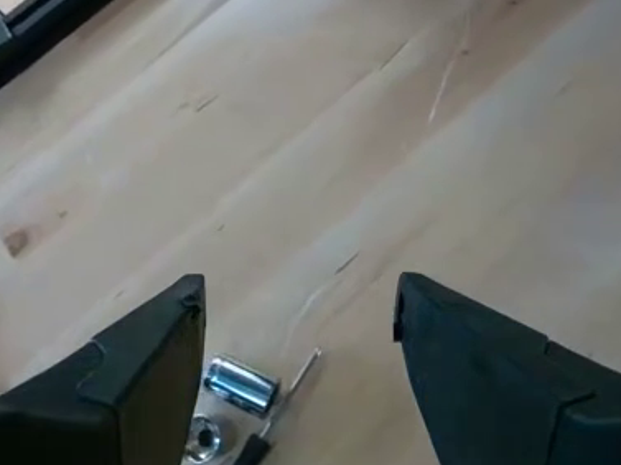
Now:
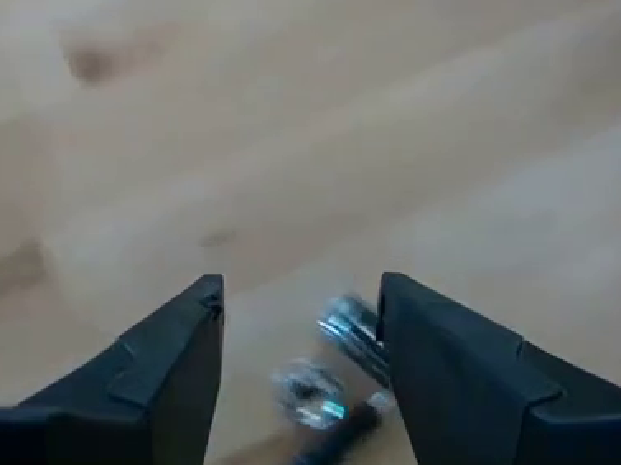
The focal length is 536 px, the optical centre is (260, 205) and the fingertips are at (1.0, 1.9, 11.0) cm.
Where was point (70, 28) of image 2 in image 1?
[2, 215]
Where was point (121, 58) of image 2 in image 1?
[41, 228]
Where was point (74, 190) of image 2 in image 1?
[25, 336]
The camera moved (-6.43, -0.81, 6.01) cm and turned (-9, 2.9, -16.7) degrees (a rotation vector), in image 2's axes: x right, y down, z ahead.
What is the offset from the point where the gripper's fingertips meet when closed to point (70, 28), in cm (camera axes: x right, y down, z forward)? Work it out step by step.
In image 1: (2, 215)
Lens distortion: small
Corrected for the turn = (2, 215) rotated by (9, -2.9, 16.7) degrees = (-17, 48)
Parallax in x = -17 - 70 = -87 px
Pixels from centre = -17 - 260 = -277 px
Depth = (focal length × move right - pixels from centre × move ahead) / parallax = (536 × (-6.43) - (-277) × 6.01) / (-87) = (-3446.48 - (-1664.77)) / (-87) = -1781.71 / (-87) = 20.5 cm
Right of the camera = (x - centre x) × depth / focal length = (70 - 260) × 20.5 / 536 = -7.3 cm
Down from the camera = (y - centre y) × depth / focal length = (28 - 205) × 20.5 / 536 = -6.8 cm
From the fingertips = (right, down, depth) - fingertips = (-7.3, -6.8, 20.5) - (1.0, 1.9, 11.0) = (-8.3, -8.7, 9.5) cm
Between the fingers? no
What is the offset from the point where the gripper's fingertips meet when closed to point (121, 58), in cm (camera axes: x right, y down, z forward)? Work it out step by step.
In image 1: (41, 228)
Lens distortion: small
Corrected for the turn = (41, 228) rotated by (9, -2.9, 16.7) degrees = (21, 74)
Parallax in x = 21 - 121 = -100 px
Pixels from centre = 21 - 260 = -239 px
Depth = (focal length × move right - pixels from centre × move ahead) / parallax = (536 × (-6.43) - (-239) × 6.01) / (-100) = (-3446.48 - (-1436.39)) / (-100) = -2010.09 / (-100) = 20.1 cm
Right of the camera = (x - centre x) × depth / focal length = (121 - 260) × 20.1 / 536 = -5.2 cm
Down from the camera = (y - centre y) × depth / focal length = (58 - 205) × 20.1 / 536 = -5.5 cm
From the fingertips = (right, down, depth) - fingertips = (-5.2, -5.5, 20.1) - (1.0, 1.9, 11.0) = (-6.2, -7.4, 9.1) cm
Between the fingers? no
